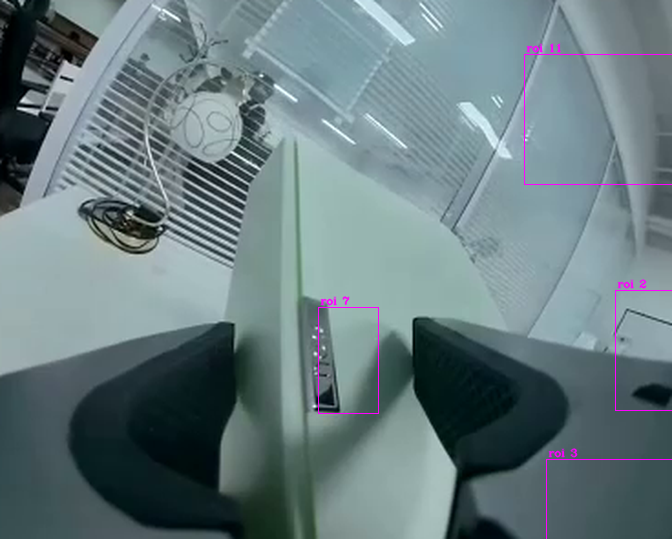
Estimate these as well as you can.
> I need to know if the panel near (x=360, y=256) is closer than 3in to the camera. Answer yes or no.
no
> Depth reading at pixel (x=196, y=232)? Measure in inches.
23.6in
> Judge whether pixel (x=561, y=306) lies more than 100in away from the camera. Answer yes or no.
no
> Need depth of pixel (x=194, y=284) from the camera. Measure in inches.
19.6in
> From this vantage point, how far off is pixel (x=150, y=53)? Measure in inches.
15.3in
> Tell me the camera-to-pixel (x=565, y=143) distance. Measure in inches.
38.9in
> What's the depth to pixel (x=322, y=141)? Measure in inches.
24.6in
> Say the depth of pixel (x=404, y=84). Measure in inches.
24.5in
